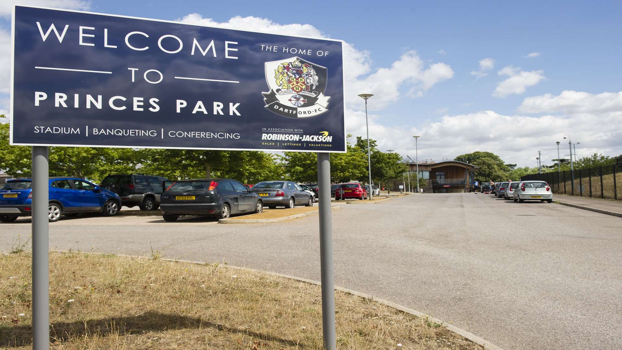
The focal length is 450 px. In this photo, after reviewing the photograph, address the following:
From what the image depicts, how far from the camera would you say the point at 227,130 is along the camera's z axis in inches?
141

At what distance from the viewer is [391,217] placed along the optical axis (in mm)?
16875

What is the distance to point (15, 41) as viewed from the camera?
10.3ft

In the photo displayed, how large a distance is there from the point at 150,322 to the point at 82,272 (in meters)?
2.51

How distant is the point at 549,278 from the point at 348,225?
784 centimetres

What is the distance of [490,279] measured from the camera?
20.6ft

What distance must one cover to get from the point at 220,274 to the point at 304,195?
1759 centimetres

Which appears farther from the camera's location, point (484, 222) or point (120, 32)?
point (484, 222)

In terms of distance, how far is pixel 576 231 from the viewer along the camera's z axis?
455 inches

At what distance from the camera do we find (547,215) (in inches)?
674

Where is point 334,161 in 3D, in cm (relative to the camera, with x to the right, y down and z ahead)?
(243, -142, 4691)

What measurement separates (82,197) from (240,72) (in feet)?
48.4

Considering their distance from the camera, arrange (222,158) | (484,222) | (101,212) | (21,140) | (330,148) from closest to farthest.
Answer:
(21,140) < (330,148) < (484,222) < (101,212) < (222,158)

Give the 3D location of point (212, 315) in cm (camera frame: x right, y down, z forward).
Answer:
(-97, 137, 443)

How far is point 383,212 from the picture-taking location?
65.3 feet

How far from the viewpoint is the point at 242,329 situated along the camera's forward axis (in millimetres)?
4070

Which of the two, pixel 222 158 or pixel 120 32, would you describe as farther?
pixel 222 158

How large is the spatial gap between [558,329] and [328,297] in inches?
92.8

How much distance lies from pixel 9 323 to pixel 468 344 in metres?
4.12

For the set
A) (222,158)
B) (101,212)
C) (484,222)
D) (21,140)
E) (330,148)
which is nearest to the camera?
(21,140)

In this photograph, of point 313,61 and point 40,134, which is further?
point 313,61

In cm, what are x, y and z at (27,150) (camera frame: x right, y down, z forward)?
(-1990, -174, 3177)

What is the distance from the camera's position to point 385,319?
4398 millimetres
